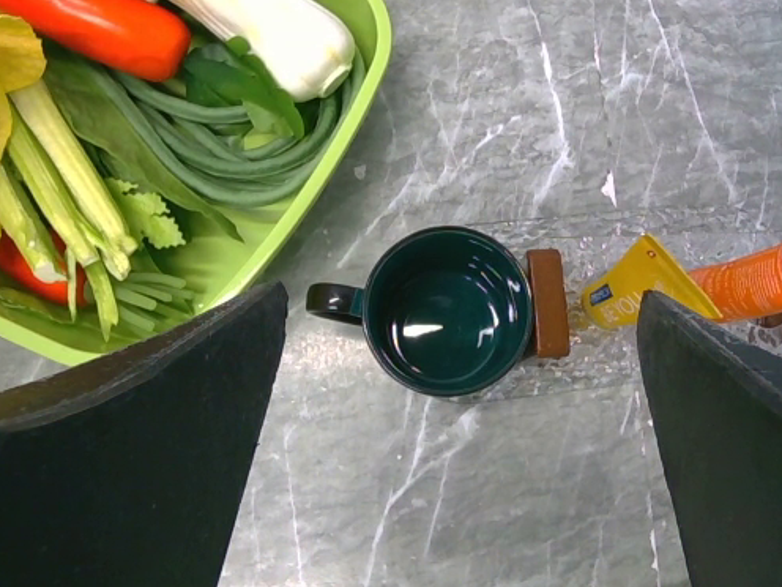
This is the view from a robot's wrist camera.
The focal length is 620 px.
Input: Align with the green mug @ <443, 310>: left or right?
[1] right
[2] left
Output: [2] left
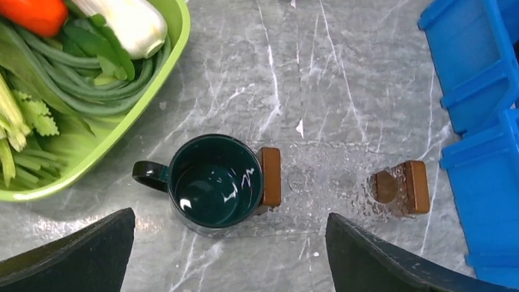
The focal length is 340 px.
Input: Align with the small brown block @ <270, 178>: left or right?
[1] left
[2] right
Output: [2] right
